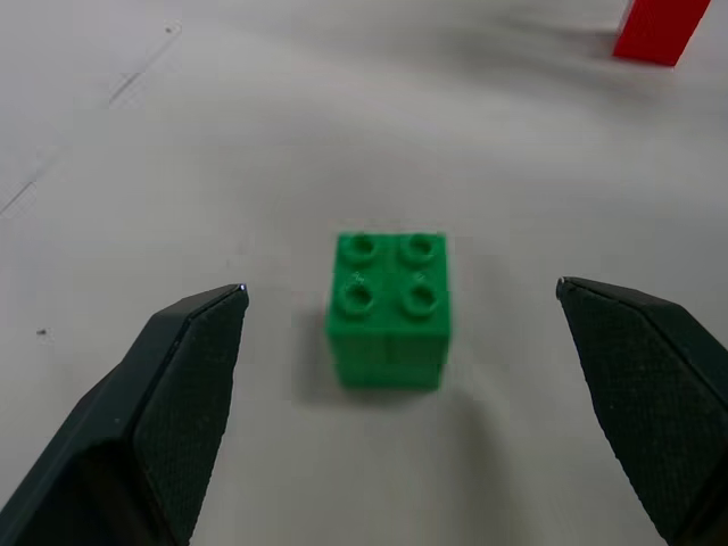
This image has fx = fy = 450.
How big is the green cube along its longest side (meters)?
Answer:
0.047 m
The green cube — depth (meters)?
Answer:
0.118 m
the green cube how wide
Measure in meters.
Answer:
0.032 m
